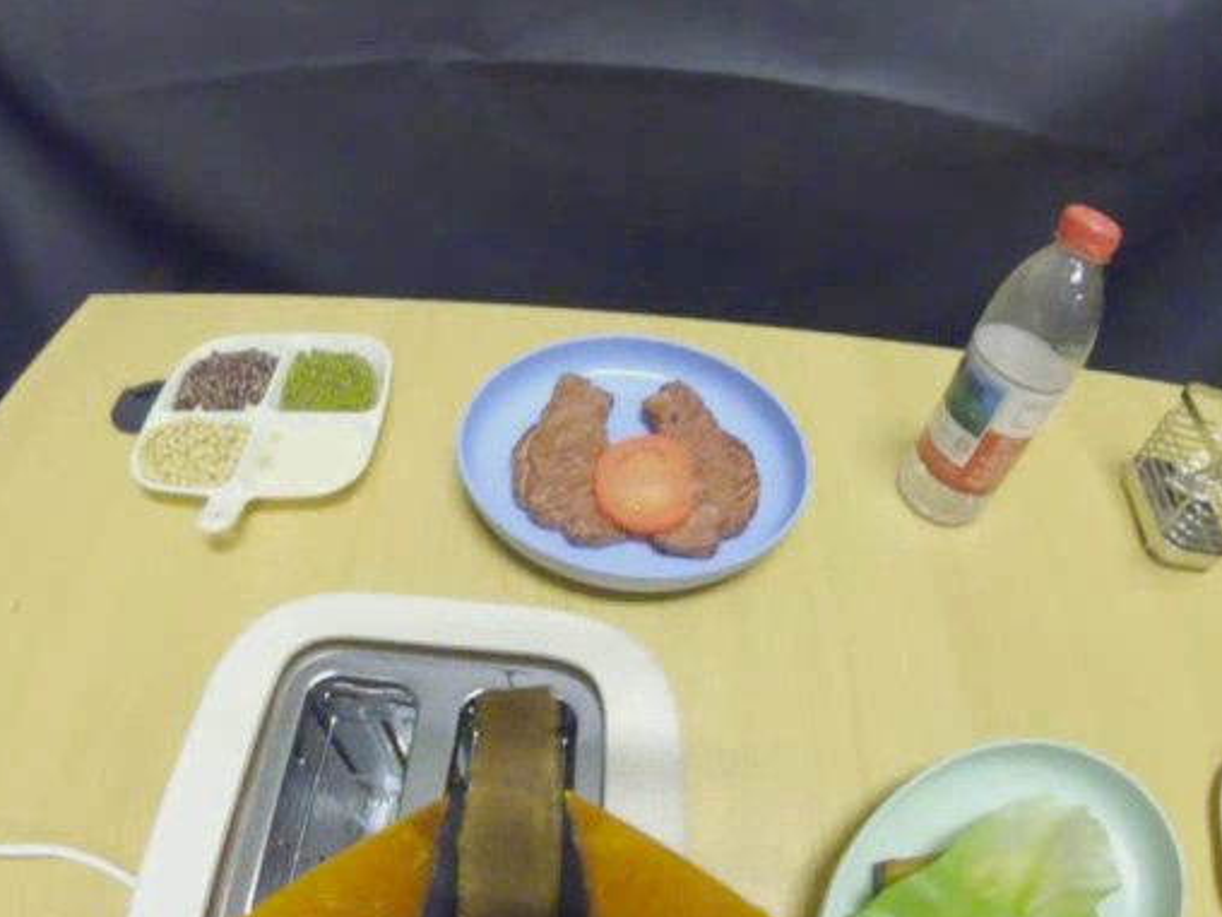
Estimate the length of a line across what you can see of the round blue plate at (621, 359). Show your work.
Physical size ~ 20.9 cm
Edge pixels: (461, 436), (807, 494)
Size in pixels = sqrt((807 - 461)**2 + (494 - 436)**2) = 351 px
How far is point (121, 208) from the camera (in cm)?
60.8
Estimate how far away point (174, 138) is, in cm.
56.1
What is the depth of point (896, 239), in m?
0.633
